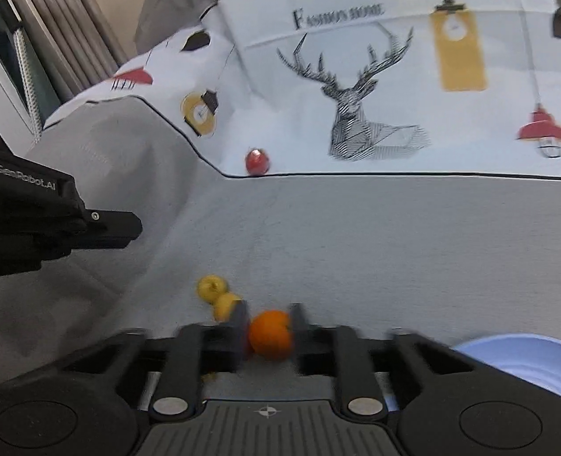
Question: Quick one: depth of the point at x=88, y=222? (in metres) Digits only.
Answer: 0.16

Question: Okay, the point at x=315, y=80 versus the point at x=171, y=143: which one's closer to the camera?
Answer: point at x=171, y=143

Question: How far do you reckon the point at x=315, y=80 is from the point at x=88, y=222? (in metres) Digits only.
Answer: 0.38

Question: Need depth of the point at x=225, y=133 from the camera. (in metres) Digits only.
Answer: 0.45

Question: Range to the point at x=526, y=95? (in metres) Digits only.
Answer: 0.29

